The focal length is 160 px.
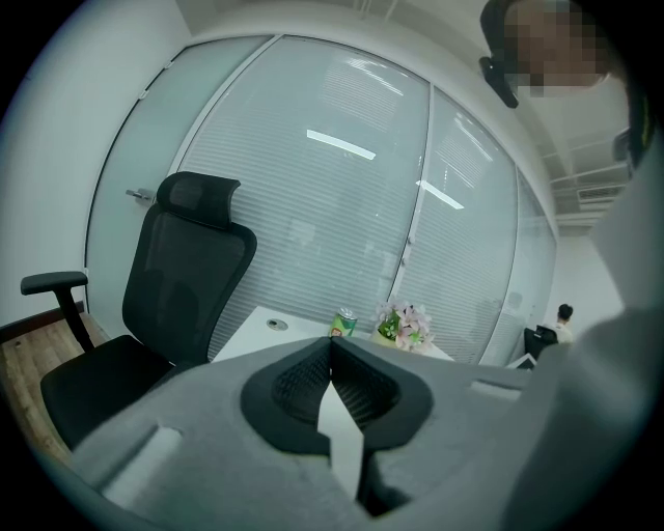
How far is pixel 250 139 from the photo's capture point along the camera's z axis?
0.506m

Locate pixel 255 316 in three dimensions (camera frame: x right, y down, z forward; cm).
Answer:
(-23.9, 16.4, 44.2)

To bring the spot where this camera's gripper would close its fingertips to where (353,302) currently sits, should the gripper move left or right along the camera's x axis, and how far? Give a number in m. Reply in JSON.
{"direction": "right", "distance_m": 0.076}

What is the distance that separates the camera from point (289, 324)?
1.571 ft

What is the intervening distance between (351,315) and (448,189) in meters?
0.810

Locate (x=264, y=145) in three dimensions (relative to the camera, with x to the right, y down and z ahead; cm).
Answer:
(-28.1, -48.4, 52.0)

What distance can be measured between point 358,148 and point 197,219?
67.0 centimetres

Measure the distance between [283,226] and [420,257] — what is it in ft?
1.996

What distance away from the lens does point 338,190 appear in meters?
0.586

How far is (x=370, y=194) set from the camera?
60.7 centimetres

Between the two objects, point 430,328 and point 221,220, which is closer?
point 221,220

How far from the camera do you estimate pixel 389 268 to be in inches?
25.43

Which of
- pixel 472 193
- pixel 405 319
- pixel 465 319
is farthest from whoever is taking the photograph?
pixel 465 319

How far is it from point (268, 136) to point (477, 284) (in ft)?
4.442

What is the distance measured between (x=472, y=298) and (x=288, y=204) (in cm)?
112.4

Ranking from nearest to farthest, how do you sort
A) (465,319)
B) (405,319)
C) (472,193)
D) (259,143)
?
(405,319), (259,143), (472,193), (465,319)

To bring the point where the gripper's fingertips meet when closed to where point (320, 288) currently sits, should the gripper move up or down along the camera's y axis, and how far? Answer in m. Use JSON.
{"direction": "down", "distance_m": 0.045}

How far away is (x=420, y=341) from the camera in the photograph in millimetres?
360

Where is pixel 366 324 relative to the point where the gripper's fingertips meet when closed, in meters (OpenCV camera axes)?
(0.140, 0.210, 0.540)

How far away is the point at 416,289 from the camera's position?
677mm

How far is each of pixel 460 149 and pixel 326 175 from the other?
2.864 ft

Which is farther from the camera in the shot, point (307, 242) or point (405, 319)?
point (307, 242)

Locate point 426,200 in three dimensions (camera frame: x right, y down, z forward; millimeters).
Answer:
(444, -300, 647)

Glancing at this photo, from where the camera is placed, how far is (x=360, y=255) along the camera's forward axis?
0.623 meters

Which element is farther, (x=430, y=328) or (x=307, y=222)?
(x=430, y=328)

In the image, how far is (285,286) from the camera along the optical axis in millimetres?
590

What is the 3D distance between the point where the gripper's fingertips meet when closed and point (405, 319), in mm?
334
